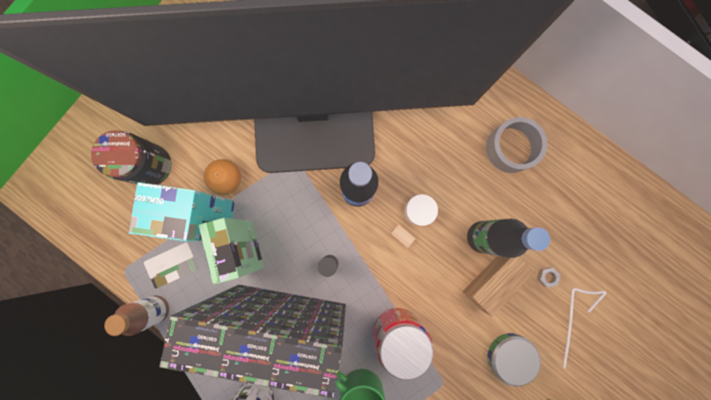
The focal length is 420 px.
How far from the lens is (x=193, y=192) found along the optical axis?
0.57 metres

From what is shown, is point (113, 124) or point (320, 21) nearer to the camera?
point (320, 21)

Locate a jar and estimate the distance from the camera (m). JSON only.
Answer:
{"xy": [130, 158], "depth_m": 0.655}

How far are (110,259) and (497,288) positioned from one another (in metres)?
0.69

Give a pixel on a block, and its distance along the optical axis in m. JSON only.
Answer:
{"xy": [497, 283], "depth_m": 0.699}

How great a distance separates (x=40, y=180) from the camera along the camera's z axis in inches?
30.49

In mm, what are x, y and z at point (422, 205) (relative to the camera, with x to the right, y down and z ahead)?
(119, 11, 742)

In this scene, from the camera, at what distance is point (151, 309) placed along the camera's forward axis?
2.283ft

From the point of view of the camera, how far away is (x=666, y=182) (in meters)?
0.78

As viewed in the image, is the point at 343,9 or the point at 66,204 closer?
the point at 343,9

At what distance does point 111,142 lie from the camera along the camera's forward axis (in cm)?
65.7

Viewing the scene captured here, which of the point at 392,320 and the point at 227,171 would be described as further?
the point at 227,171

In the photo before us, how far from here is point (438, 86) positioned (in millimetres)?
600

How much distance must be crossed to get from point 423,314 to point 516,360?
0.17 m

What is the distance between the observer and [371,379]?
2.313 feet

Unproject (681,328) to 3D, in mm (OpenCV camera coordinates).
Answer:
(594, 235, 764)

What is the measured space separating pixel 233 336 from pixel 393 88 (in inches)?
15.19

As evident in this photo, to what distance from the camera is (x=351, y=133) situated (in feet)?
2.54

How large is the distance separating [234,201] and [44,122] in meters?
0.37

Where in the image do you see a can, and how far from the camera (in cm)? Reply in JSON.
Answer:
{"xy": [514, 359], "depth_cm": 72.3}
